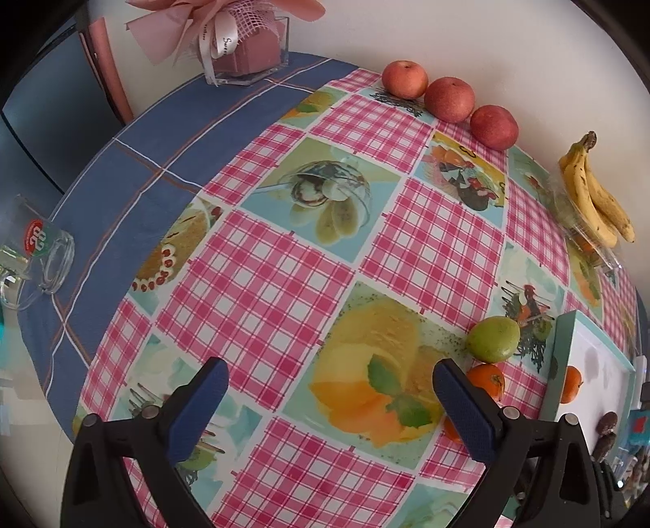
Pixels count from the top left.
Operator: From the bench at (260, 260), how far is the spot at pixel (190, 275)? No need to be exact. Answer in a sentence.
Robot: The 3D distance between the bench at (260, 260) and the spot at pixel (190, 275) comes to 0.06 m.
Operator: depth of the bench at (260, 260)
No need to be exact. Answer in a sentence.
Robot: The distance between the lens and the bench at (260, 260) is 0.19 m.
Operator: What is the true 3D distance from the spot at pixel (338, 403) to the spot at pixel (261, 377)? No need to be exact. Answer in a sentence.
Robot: The estimated distance from the spot at pixel (261, 377) to the spot at pixel (338, 403) is 0.06 m.
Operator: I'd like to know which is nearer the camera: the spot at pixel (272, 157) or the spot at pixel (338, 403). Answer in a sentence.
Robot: Between the spot at pixel (272, 157) and the spot at pixel (338, 403), the one closer to the camera is the spot at pixel (338, 403).
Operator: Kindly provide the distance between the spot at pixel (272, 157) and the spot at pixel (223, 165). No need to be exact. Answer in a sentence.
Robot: The spot at pixel (223, 165) lies at a distance from the spot at pixel (272, 157) of about 0.05 m.
